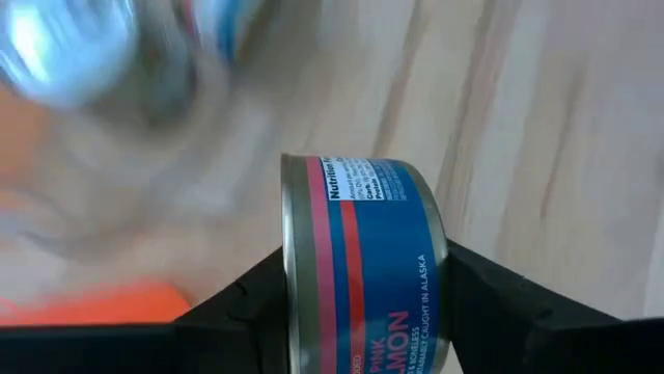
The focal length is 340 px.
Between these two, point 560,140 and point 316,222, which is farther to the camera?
point 560,140

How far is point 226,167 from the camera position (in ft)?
0.750

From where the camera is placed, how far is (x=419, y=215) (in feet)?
0.283

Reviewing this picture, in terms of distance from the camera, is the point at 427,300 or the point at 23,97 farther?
the point at 23,97

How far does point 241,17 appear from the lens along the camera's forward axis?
239mm

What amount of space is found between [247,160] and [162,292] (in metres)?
0.104

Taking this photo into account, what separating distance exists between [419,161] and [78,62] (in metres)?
0.199

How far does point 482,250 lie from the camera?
21.7cm

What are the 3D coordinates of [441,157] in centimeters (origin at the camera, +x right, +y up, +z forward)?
(7.1, 2.3, 22.4)

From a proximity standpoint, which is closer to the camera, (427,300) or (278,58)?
(427,300)

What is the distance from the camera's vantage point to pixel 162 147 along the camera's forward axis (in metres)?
0.232

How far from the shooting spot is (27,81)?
0.547 ft

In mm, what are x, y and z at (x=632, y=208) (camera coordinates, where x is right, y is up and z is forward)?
(193, -11, 216)

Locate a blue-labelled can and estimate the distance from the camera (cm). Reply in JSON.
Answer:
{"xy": [362, 264], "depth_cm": 7.8}

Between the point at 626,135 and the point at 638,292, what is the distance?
101 mm

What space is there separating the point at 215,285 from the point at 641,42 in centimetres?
33.1

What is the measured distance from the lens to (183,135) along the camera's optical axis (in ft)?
0.761

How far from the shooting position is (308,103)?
0.758 feet
